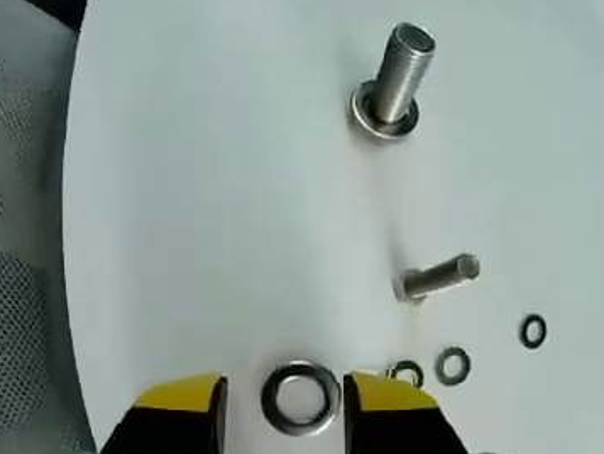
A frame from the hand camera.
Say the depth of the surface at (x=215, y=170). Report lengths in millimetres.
182 mm.
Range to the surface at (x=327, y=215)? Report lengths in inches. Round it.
7 in.
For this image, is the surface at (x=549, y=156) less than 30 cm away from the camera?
Yes.
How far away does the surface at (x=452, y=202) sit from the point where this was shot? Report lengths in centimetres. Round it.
18 cm.
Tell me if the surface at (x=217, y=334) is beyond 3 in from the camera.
Yes.
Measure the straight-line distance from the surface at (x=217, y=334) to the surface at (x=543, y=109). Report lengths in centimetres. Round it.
26 cm.
